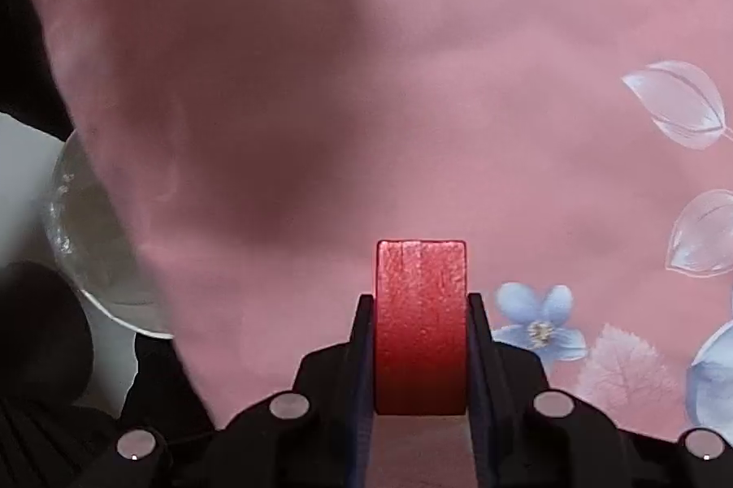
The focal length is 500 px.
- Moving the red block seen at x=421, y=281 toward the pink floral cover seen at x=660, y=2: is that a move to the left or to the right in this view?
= right
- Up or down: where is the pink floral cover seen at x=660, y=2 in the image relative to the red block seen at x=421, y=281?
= up
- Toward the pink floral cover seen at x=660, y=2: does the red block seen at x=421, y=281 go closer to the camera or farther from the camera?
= farther
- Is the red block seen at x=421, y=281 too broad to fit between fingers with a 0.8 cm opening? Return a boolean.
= True
